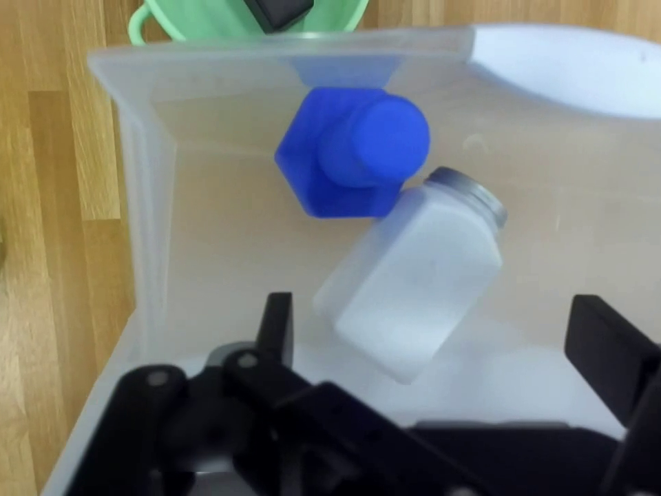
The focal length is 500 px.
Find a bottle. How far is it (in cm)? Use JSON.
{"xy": [396, 297], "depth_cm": 15.6}
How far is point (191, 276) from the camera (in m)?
0.179
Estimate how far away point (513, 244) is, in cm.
21.0
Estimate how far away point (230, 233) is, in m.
0.181
